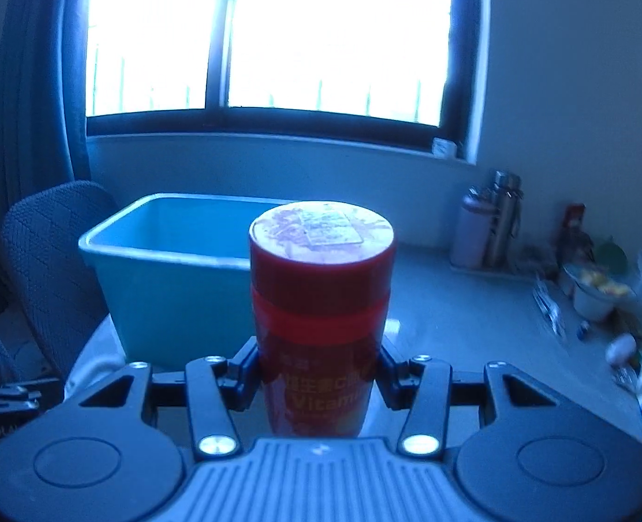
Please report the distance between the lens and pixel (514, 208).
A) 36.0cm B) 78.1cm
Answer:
B
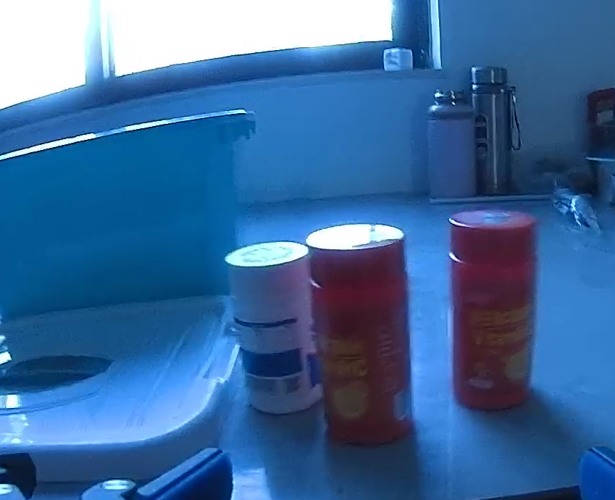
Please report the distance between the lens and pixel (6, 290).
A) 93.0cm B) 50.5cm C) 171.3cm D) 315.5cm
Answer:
B
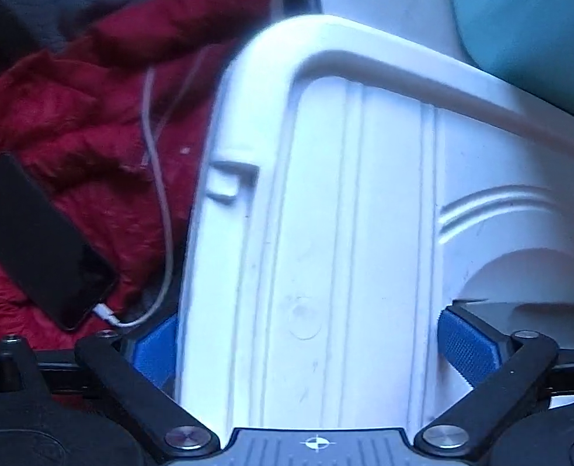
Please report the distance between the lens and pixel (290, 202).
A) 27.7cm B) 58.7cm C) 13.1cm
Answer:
C
